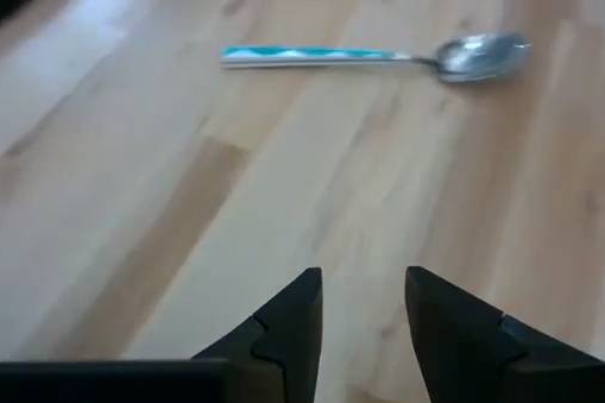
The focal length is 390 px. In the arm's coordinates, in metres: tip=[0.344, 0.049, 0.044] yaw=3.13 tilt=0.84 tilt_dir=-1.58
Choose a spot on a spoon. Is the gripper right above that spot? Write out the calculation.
Spoon: pixel (479, 57)
Spot straight below the gripper: (354, 323)
Offset right in the picture ~ 0.070 m
Offset up in the picture ~ 0.135 m
Picture right, in the arm's axes = (cos(yaw), sin(yaw)) = (cos(3.13), sin(3.13)) = (-1.000, 0.012)
Picture up, in the arm's axes = (-sin(yaw), cos(yaw)) = (-0.012, -1.000)
Move = offset right * picture right + offset up * picture up = 0.070 * (-1.000, 0.012) + 0.135 * (-0.012, -1.000) = (-0.072, -0.134) m
Goal = tip + move = (0.344, 0.049) + (-0.072, -0.134) = (0.272, -0.085) m
Distance to move = sqrt((-0.072)**2 + (-0.134)**2) = 0.152 m
Lined up (within 0.02 m)? 0.152 >= 0.02, so no
